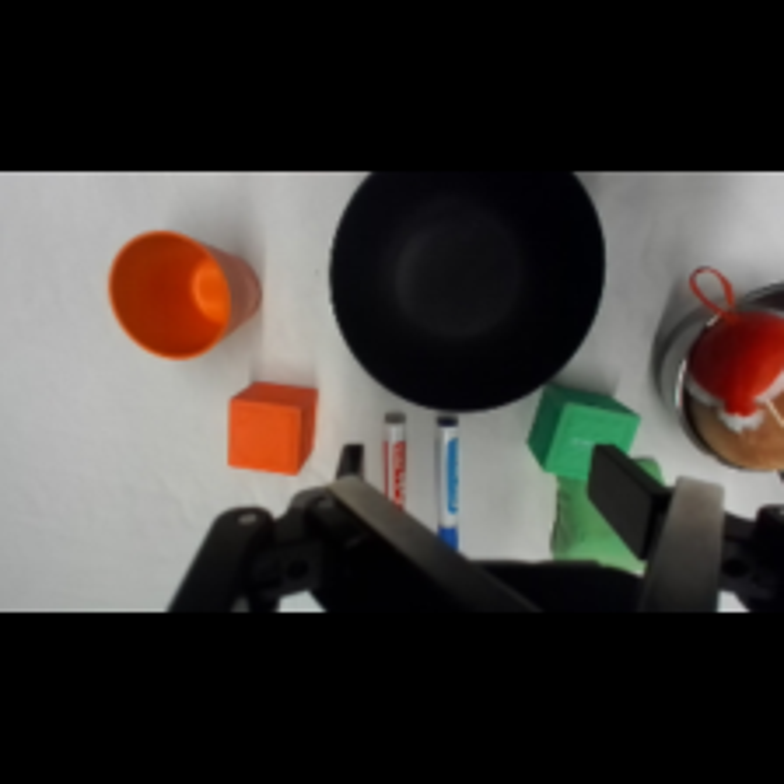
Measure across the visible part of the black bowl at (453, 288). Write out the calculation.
Real span ≈ 16.8 cm
Edge pixels: (334, 292), (600, 292)
Span in the image = 600 − 334 = 266 px
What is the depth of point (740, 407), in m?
0.247
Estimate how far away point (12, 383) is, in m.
0.367
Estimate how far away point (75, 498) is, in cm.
39.3
